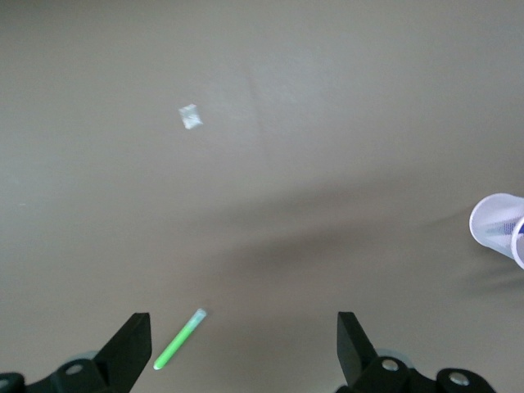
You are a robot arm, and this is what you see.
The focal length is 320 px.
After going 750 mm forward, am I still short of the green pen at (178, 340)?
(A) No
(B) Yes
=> A
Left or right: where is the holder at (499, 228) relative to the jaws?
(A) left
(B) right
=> B
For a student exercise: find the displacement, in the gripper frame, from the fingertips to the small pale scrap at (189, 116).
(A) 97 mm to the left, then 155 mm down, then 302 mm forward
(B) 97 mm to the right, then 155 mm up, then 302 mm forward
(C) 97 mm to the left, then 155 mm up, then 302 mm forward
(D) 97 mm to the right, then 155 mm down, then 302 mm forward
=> C
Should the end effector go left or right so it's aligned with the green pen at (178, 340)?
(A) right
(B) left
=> B
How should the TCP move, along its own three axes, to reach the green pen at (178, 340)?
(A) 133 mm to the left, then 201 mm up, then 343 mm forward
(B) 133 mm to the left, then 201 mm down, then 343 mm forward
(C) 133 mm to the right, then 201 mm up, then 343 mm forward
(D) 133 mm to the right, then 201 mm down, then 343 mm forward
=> B
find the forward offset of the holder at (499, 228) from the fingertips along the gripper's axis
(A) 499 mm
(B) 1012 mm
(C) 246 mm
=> C
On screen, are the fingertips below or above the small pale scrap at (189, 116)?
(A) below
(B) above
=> A
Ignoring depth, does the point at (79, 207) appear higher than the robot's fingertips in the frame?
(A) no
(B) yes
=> B
